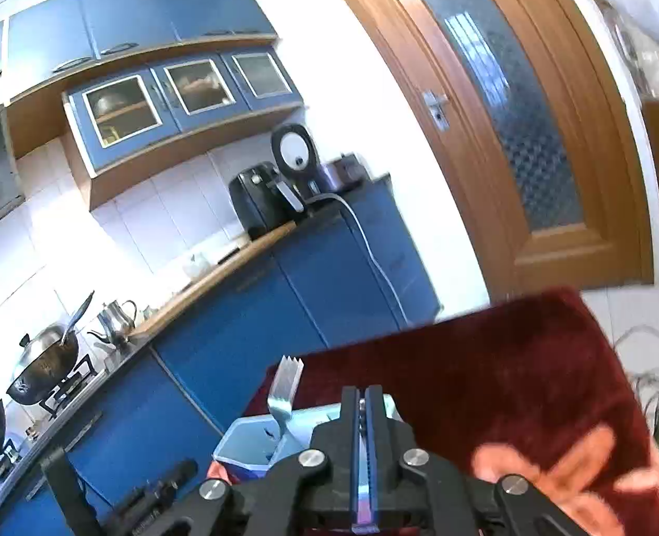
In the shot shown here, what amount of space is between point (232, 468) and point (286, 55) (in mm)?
1775

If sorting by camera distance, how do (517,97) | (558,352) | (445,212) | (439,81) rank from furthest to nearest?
(445,212) → (439,81) → (517,97) → (558,352)

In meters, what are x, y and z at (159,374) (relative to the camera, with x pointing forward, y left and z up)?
(0.684, 0.429, -0.246)

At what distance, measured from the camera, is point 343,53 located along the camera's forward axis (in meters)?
1.270

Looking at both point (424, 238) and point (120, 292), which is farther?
point (424, 238)

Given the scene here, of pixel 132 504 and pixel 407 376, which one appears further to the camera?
pixel 407 376

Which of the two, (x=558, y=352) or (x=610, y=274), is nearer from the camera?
(x=558, y=352)

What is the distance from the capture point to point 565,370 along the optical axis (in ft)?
0.850

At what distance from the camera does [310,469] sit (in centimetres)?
6.9

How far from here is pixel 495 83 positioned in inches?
38.38

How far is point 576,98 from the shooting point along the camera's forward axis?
80.4 centimetres

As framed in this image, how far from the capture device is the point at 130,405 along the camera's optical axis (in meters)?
0.612

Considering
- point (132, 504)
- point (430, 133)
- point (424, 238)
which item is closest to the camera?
point (132, 504)

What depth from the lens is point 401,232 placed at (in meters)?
1.518

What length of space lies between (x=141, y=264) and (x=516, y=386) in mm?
1305

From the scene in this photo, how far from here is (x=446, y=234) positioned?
1465 mm

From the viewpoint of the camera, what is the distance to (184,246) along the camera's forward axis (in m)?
1.289

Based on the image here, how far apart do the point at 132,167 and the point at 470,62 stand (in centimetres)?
132.7

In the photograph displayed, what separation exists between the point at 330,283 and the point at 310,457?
3.503ft

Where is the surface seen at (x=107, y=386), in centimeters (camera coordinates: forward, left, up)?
(58.4, 53.4, -25.2)

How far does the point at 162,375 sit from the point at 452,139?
1321 millimetres

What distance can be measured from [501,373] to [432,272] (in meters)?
1.344

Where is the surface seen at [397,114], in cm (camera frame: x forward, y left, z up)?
(130.6, -28.5, 70.3)
